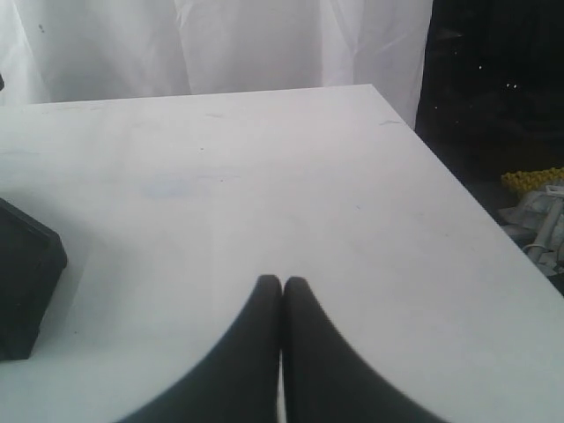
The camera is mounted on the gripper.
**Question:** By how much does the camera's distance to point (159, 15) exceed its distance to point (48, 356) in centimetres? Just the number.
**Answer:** 31.6

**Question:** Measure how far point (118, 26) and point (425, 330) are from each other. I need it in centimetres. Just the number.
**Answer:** 55.9

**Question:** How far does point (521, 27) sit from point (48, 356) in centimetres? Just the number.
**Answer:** 196.8

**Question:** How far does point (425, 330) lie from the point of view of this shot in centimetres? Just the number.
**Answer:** 28.5

